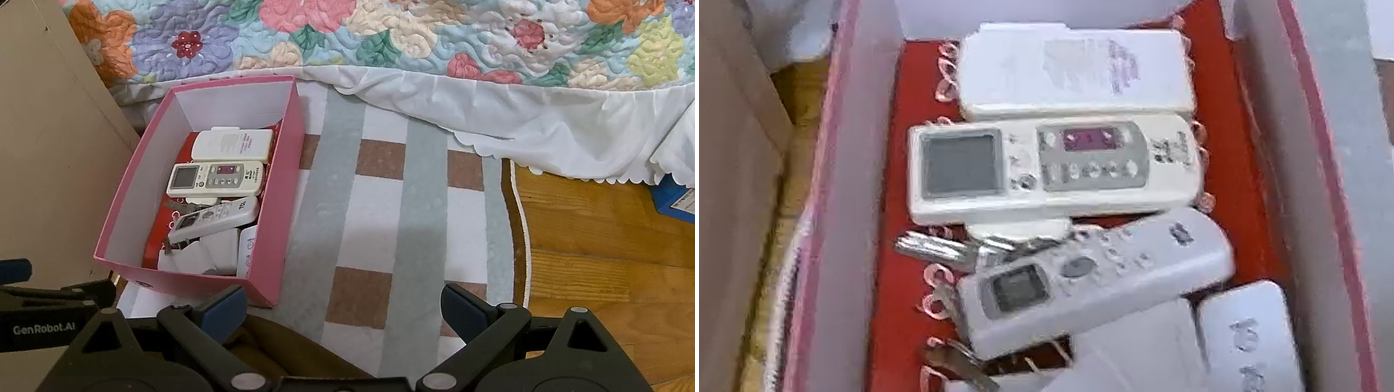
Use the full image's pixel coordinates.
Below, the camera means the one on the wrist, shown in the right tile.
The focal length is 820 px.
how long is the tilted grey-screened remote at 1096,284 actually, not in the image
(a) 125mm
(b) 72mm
(a)
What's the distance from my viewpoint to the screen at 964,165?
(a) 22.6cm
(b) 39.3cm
(b)
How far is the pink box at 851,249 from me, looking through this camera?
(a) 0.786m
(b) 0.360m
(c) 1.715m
(b)
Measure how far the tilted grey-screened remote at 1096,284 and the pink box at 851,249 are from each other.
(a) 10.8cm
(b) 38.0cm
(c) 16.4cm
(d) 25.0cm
(a)
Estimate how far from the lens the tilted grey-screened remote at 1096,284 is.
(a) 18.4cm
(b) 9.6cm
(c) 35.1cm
(c)
